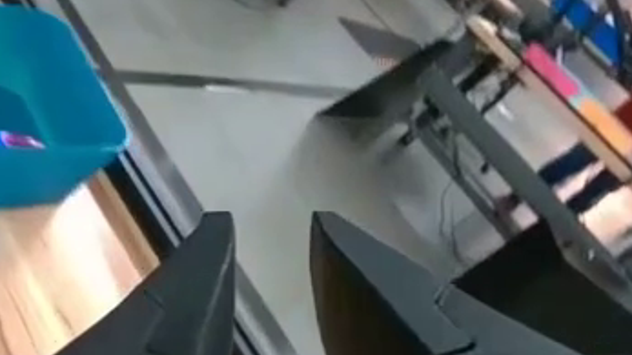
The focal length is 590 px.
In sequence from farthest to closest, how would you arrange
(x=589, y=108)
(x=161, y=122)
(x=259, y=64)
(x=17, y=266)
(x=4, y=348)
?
(x=259, y=64), (x=589, y=108), (x=161, y=122), (x=17, y=266), (x=4, y=348)

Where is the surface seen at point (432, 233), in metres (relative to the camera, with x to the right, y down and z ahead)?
(0.542, 0.264, 2.965)

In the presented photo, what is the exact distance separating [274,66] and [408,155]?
3.114 ft

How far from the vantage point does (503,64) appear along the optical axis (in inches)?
108.68

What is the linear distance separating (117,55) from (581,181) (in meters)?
2.278

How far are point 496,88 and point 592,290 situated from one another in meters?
1.265

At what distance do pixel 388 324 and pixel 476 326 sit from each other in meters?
0.011

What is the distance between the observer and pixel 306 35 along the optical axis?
3637mm

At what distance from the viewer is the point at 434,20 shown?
5.935 m

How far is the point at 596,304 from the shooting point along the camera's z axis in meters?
2.179

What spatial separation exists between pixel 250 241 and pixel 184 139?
442 mm

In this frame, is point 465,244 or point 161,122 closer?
point 161,122

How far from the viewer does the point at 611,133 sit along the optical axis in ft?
8.578

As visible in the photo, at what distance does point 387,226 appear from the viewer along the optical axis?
2.701 meters

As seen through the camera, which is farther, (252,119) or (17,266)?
(252,119)

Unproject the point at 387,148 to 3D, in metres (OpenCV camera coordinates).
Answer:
(0.371, -0.162, 3.299)

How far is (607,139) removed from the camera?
8.302 ft

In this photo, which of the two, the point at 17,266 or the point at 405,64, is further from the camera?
the point at 405,64

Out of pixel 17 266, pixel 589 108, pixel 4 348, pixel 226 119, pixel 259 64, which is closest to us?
pixel 4 348

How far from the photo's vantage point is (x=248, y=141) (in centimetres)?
236.7

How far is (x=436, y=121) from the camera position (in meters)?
3.203

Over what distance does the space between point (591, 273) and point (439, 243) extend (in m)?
0.843

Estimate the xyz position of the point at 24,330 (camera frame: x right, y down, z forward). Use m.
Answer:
(-0.158, 0.084, 0.308)
